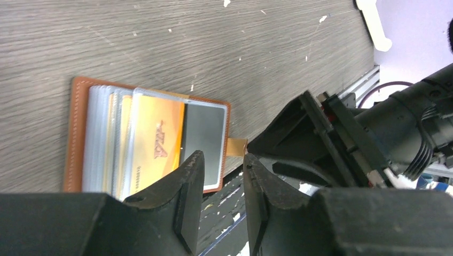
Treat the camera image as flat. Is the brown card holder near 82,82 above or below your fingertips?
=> above
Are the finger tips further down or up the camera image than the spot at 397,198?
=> up
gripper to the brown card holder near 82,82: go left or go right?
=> left
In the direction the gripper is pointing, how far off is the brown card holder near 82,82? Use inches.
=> 2 inches
